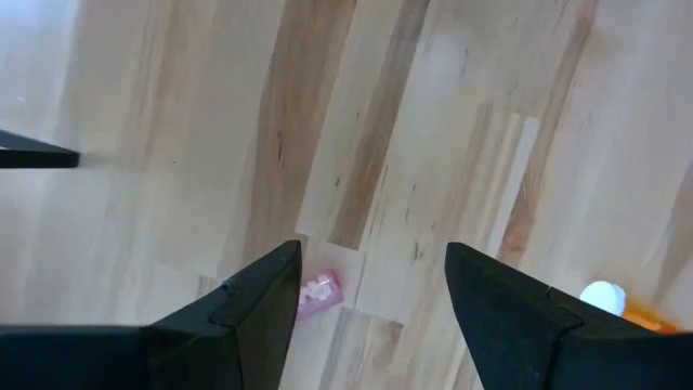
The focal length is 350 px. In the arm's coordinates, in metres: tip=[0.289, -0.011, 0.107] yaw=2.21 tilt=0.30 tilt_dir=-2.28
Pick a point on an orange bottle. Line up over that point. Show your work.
Orange bottle: at (622, 306)
Where the gripper would land: (377, 215)
Gap right in the image ≈ 0.155 m
Gap up in the image ≈ -0.057 m
Image right, in the arm's axes = (cos(yaw), sin(yaw)) = (cos(2.21), sin(2.21)) = (-0.597, 0.803)
Image up, in the arm's axes = (-sin(yaw), cos(yaw)) = (-0.803, -0.597)
Move = gap right * image right + gap up * image up = 0.155 * (-0.597, 0.803) + (-0.057) * (-0.803, -0.597) = (-0.047, 0.158) m
Target = tip + move = (0.289, -0.011) + (-0.047, 0.158) = (0.242, 0.147) m
Distance to move = sqrt((-0.047)^2 + 0.158^2) = 0.165 m
Lined up already (within 0.02 m)? 0.165 >= 0.02, so no
